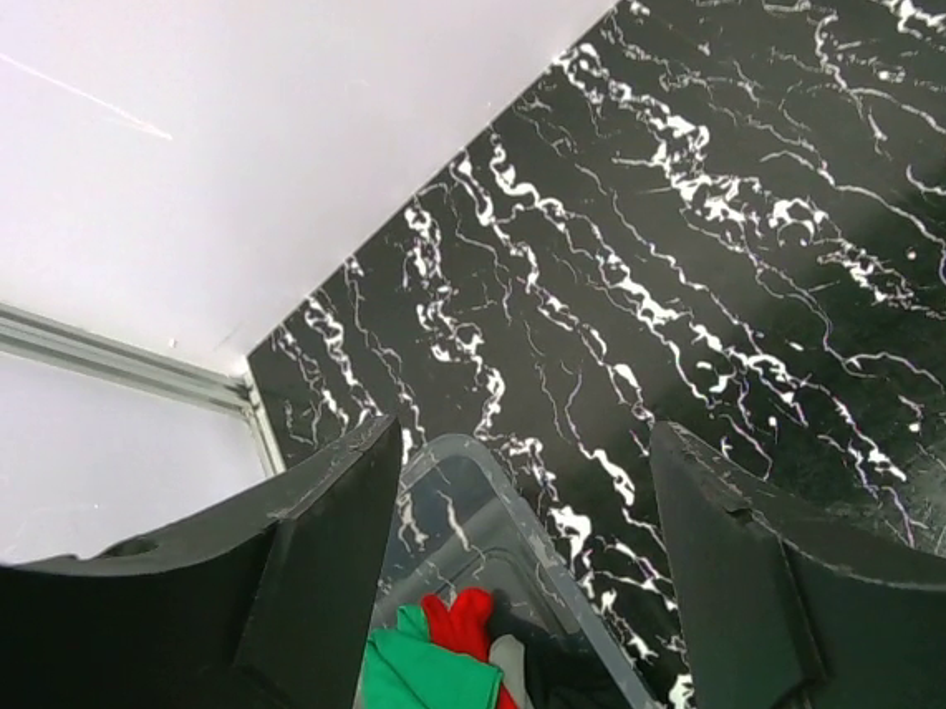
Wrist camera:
The cloth at pixel (x=458, y=627) lies ahead of the gripper tips, along the gripper axis, by 7cm.
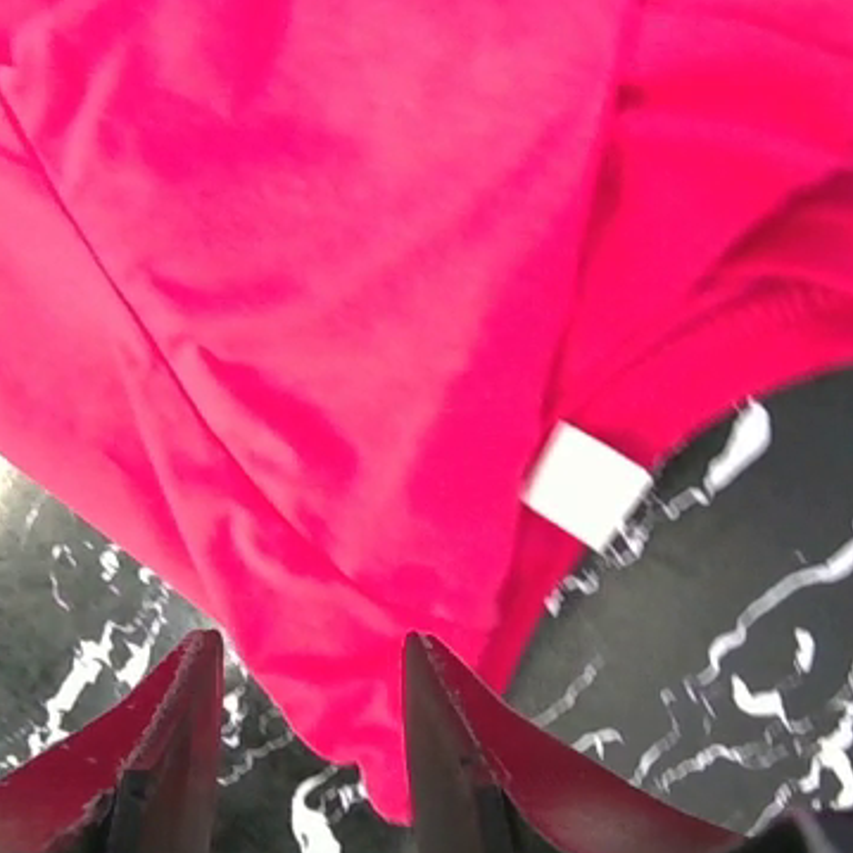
The crimson cloth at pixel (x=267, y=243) lies ahead of the gripper tips, along the gripper axis, by 15cm.
